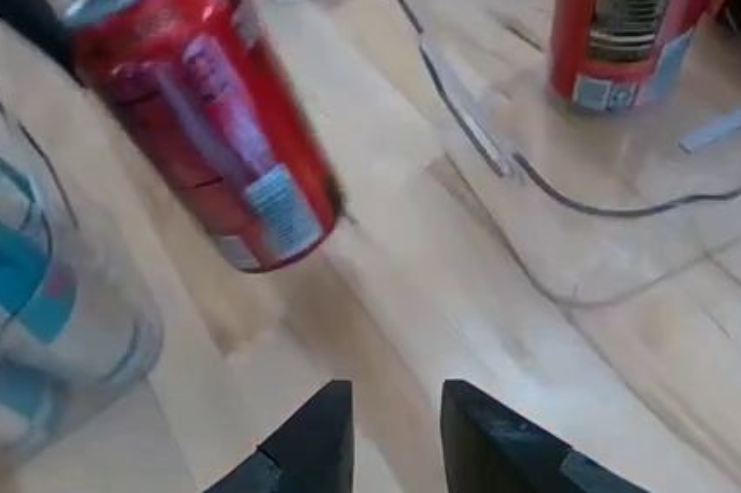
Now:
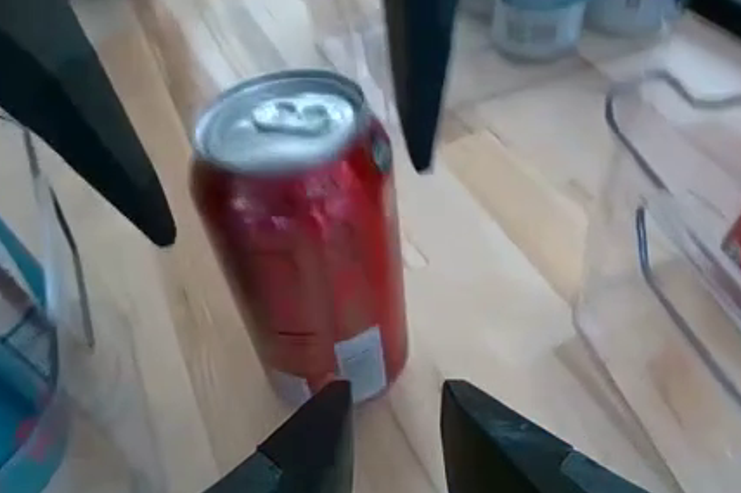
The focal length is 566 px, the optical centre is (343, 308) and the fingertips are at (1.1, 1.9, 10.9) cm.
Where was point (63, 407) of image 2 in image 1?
[63, 271]
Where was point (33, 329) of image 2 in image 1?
[35, 223]
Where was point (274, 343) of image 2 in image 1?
[193, 197]
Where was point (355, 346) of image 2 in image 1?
[268, 188]
